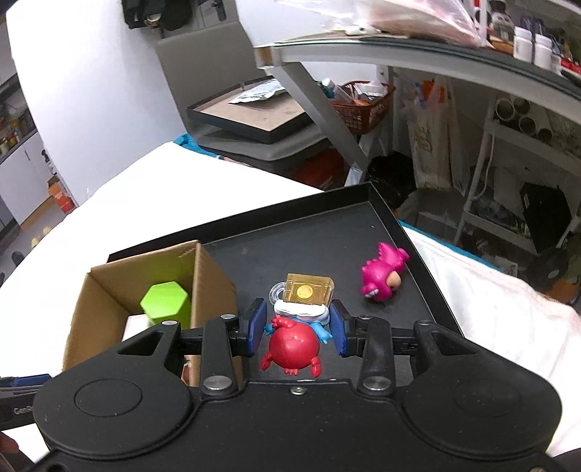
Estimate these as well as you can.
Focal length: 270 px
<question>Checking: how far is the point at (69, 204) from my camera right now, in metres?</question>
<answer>1.554 m</answer>
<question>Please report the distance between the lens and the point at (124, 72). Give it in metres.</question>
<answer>1.099 m</answer>
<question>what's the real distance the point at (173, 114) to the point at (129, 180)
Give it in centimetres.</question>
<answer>116.3 cm</answer>
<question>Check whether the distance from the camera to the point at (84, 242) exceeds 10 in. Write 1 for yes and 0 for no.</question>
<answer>1</answer>
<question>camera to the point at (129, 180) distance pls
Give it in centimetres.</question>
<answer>59.0 cm</answer>
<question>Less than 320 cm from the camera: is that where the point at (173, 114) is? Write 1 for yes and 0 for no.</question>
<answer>1</answer>
